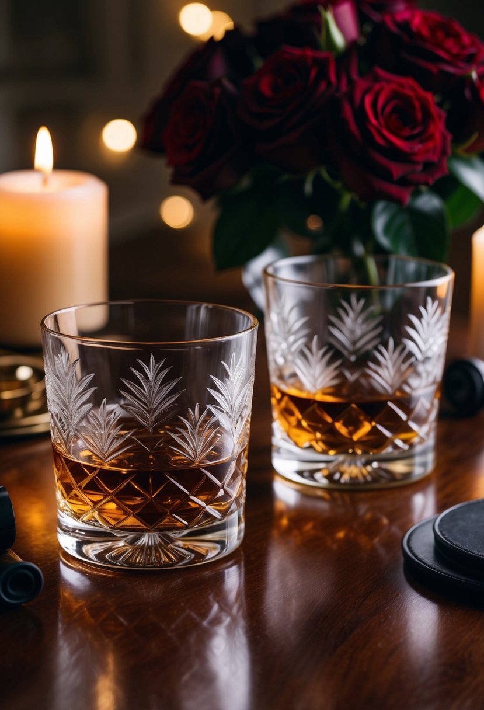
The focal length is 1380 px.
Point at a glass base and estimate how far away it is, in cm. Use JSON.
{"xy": [150, 544], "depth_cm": 55.4}
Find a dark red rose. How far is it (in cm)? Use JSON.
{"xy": [389, 137], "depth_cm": 66.1}
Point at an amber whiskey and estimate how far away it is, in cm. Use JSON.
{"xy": [148, 490], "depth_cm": 54.3}
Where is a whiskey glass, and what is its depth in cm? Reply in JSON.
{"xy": [150, 430], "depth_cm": 54.3}
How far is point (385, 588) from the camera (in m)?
0.551
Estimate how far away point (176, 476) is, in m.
0.545
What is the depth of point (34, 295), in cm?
71.3
